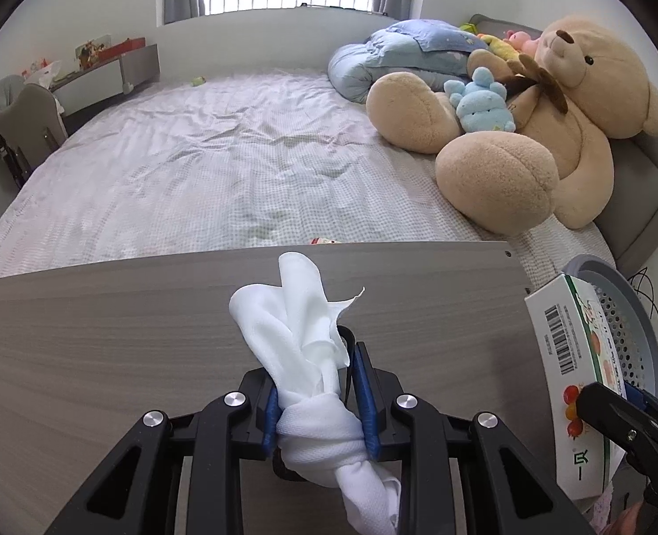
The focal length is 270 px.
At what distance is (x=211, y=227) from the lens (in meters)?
0.352

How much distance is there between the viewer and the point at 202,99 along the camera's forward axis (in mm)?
761

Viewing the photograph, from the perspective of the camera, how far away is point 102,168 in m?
0.454

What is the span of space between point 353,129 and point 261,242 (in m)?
0.450

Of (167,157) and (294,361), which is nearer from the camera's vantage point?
(294,361)

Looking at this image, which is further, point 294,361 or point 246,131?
point 246,131

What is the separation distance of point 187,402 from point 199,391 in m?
0.011

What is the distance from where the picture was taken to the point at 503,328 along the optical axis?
0.180 m

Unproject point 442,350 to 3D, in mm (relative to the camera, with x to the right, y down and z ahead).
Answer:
(77, 55, 165)

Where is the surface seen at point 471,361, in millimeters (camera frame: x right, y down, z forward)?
(99, 63, 161)

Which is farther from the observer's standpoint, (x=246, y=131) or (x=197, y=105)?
(x=197, y=105)

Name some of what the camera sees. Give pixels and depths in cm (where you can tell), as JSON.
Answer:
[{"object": "knotted white cloth", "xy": [302, 339], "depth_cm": 10.1}, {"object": "big teddy bear", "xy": [542, 131]}, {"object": "wooden table", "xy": [98, 339], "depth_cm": 13.9}, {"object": "bed", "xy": [214, 161], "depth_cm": 46.9}]

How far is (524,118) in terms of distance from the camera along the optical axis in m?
0.528

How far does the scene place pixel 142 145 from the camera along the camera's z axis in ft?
1.712

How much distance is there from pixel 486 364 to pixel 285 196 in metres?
0.357

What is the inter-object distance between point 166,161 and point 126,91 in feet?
2.911

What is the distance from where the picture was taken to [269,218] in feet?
1.234

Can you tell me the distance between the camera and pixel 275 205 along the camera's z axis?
0.397 metres
